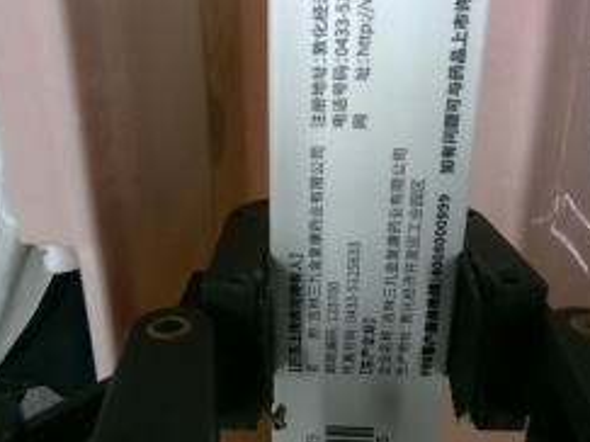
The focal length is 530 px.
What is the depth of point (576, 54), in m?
0.172
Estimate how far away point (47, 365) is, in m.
0.311
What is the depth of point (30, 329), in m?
0.302
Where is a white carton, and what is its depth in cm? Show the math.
Pixel: (372, 137)
Endpoints: (270, 208), (467, 208)
Apparent size = 467 - 270 = 197 px
Real size ≈ 3.0 cm
Distance = focal length · real size / apparent size = 530 · 3.0 / 197 = 8.1 cm
